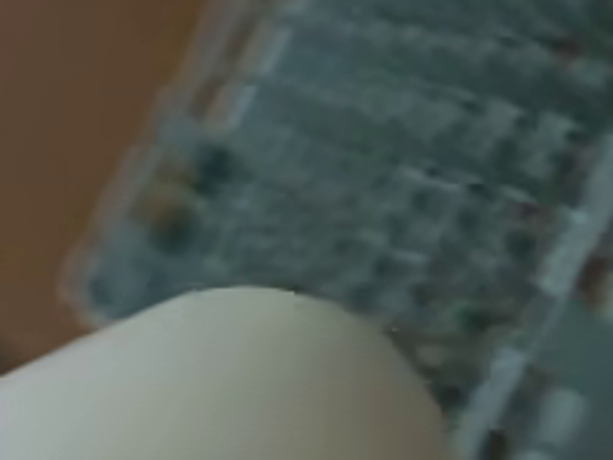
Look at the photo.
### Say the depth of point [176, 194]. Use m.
Maybe 0.851 m.

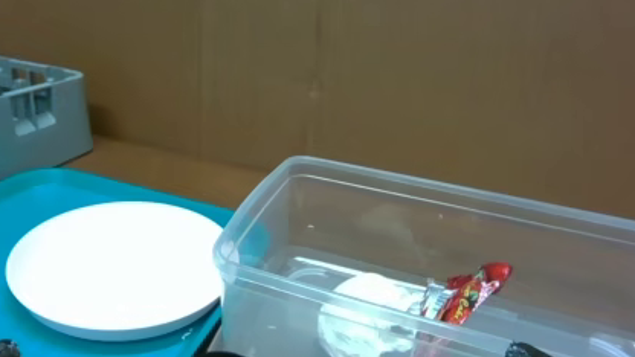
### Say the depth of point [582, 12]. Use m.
Maybe 0.514 m.

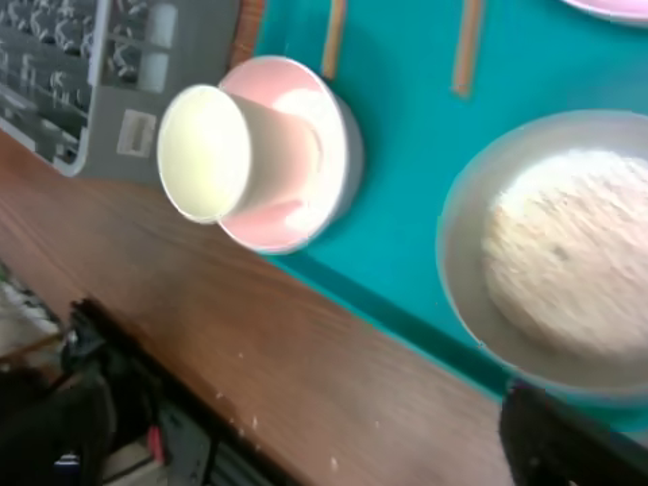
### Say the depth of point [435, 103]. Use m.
Maybe 0.258 m.

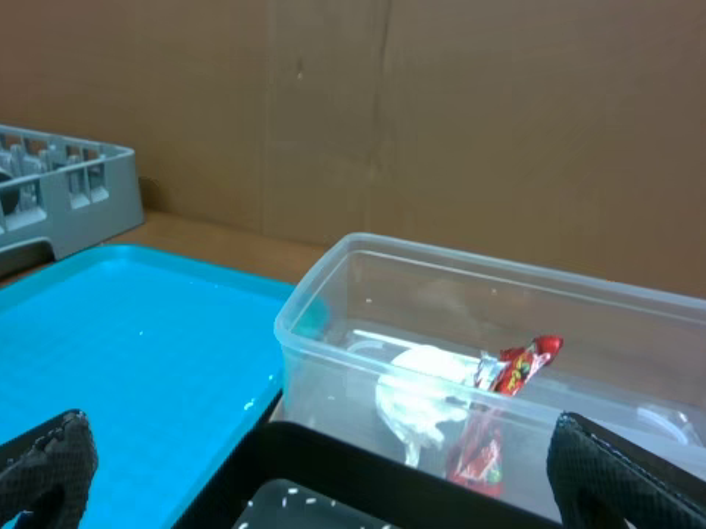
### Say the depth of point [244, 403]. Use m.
Maybe 0.363 m.

